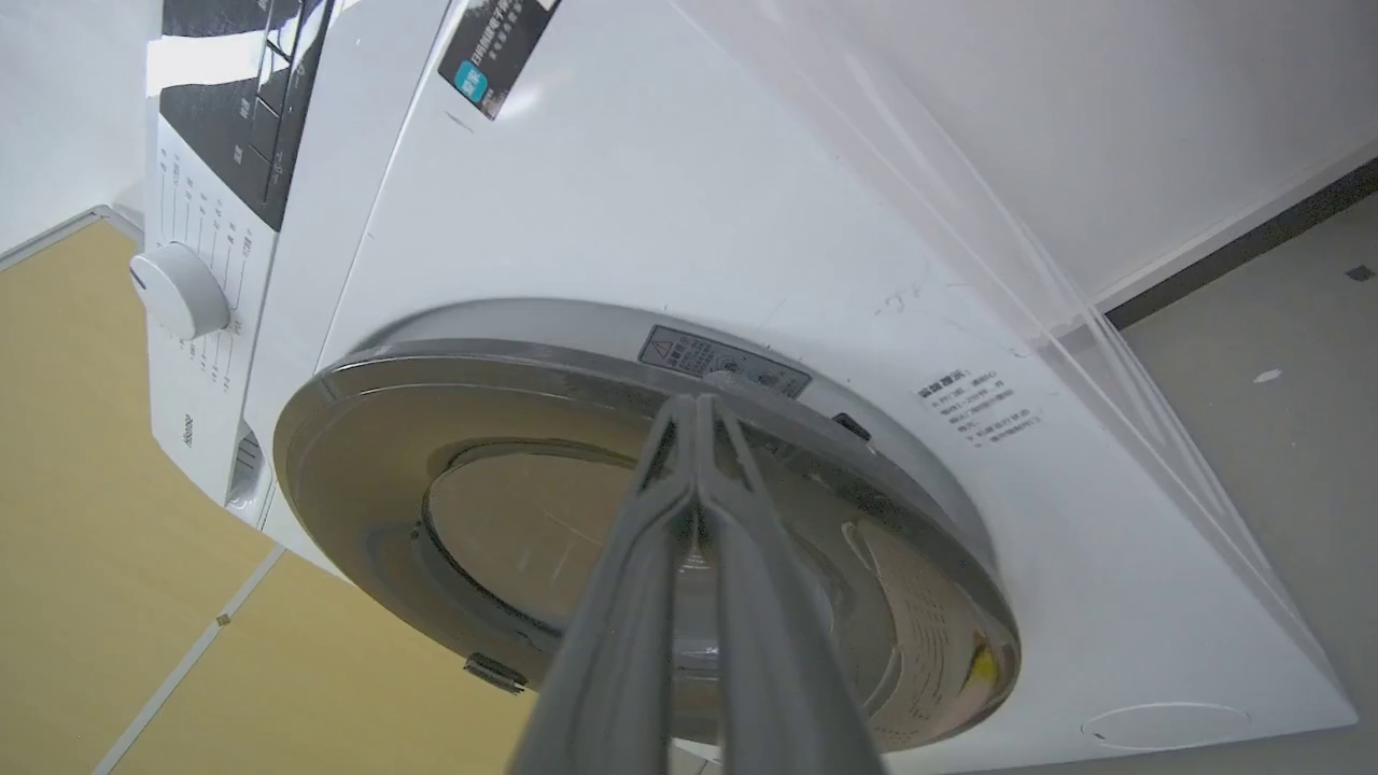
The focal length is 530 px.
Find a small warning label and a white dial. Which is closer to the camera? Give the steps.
Small warning label: pixel (725, 362), depth ≈ 23.4 cm
White dial: pixel (177, 290), depth ≈ 30.3 cm
Comparison: 23.4 < 30.3
Closer: small warning label
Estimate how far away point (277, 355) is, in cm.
33.1
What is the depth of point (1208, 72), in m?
0.52
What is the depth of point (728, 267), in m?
0.21
